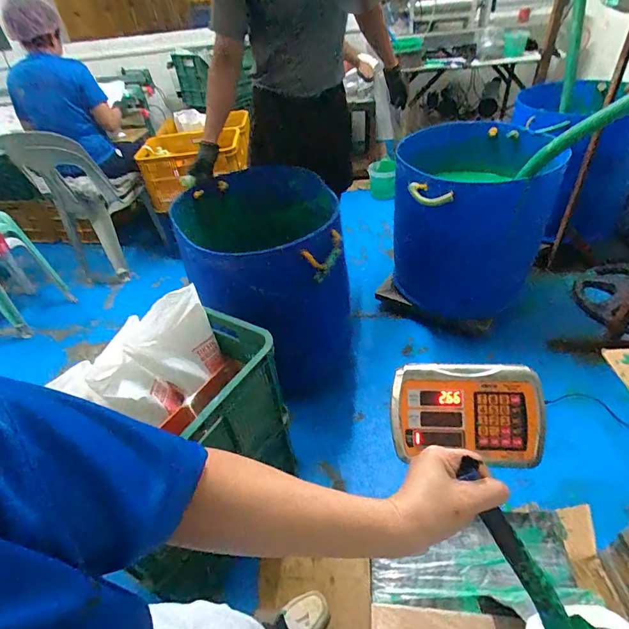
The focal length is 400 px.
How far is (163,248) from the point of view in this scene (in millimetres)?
2287

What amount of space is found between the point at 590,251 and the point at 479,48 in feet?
4.381

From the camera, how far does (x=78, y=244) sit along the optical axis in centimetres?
232.8

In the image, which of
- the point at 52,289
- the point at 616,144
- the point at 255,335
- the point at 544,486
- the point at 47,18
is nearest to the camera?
the point at 255,335

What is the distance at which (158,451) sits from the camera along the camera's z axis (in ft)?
0.910

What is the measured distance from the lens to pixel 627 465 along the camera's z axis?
48.98 inches

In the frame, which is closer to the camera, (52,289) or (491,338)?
(491,338)

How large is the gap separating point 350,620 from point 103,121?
2285mm

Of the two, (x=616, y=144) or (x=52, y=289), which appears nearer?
(x=616, y=144)

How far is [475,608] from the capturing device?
58.2cm

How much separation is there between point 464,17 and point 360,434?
2.375 metres

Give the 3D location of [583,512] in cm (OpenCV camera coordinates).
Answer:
(66.1, 48.8, 98.0)

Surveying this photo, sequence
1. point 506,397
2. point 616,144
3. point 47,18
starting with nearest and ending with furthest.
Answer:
point 506,397 → point 47,18 → point 616,144

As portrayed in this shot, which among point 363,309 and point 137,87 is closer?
point 363,309

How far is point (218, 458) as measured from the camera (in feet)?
1.094

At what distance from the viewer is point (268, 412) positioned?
1.038 meters

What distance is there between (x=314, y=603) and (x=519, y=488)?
87.3 centimetres

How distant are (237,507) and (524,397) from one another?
53.2cm

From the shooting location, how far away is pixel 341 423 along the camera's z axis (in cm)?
152.5

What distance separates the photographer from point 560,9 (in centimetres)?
174.2

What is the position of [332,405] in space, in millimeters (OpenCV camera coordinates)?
(68, 351, 1538)

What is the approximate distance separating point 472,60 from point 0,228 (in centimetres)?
257.8

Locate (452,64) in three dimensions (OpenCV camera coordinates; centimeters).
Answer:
(78.3, -141.9, 226.5)
